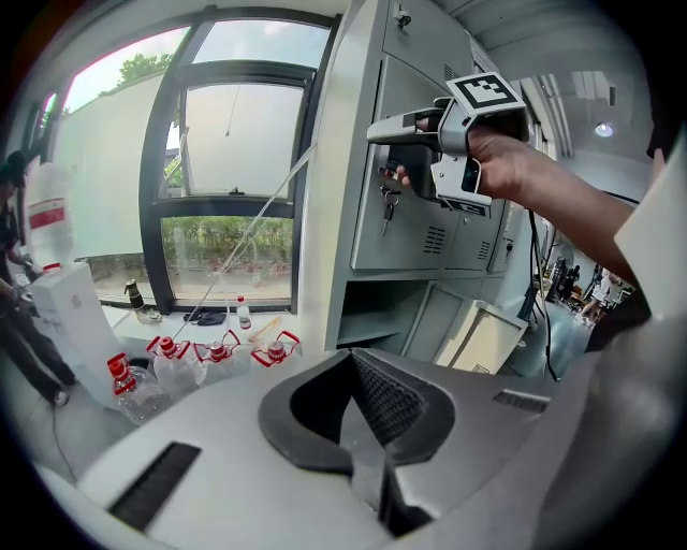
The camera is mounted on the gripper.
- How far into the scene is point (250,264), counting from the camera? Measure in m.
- Looks like 0.998 meters.
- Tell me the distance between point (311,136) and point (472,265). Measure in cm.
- That's roughly 93.4 centimeters.
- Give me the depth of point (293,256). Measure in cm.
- The camera is 93.5 centimeters from point (293,256).
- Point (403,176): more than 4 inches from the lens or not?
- Yep
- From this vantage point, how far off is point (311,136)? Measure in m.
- It's roughly 0.687 meters from the lens.
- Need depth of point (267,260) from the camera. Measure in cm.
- It's 101.3 centimeters away.
